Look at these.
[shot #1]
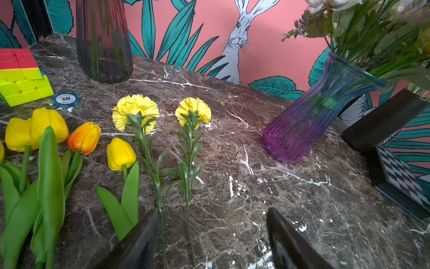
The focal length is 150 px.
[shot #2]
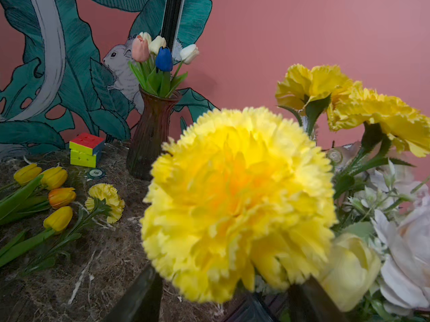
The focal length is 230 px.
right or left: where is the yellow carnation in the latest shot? right
